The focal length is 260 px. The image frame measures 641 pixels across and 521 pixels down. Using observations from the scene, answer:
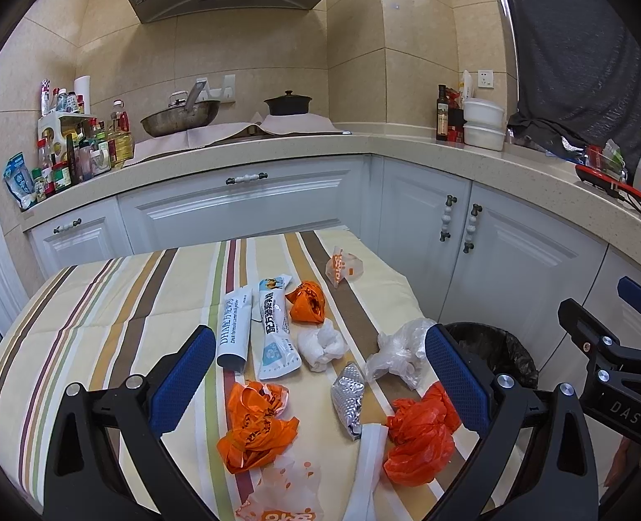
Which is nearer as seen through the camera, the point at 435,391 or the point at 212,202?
the point at 435,391

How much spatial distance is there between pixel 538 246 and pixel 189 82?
4.553 feet

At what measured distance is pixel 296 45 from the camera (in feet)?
3.129

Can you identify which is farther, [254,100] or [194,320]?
[254,100]

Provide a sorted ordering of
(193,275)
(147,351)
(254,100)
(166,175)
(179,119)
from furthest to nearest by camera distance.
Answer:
(254,100)
(179,119)
(166,175)
(193,275)
(147,351)

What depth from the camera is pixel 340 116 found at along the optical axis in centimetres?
110.7

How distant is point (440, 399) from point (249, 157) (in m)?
0.676

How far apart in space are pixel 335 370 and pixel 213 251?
0.333 m

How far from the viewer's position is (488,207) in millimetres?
455

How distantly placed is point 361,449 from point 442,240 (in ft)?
1.754

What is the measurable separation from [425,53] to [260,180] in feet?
2.884

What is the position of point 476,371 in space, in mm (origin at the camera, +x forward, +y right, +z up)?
(71, 54, -39)

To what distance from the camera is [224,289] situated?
0.348 m

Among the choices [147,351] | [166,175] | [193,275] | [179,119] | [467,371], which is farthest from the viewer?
[179,119]

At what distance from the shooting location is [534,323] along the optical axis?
38.3 centimetres

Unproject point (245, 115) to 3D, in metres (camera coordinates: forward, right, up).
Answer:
(1.044, -0.360, 0.693)

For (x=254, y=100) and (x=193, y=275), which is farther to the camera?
(x=254, y=100)

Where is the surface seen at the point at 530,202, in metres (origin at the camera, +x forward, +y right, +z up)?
(0.351, 0.395, 0.107)

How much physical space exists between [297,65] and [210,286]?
3.995 ft

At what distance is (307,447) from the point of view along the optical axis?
0.160m

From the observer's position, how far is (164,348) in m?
0.243

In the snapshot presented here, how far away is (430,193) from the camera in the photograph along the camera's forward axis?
606 mm

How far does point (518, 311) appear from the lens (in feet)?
1.383
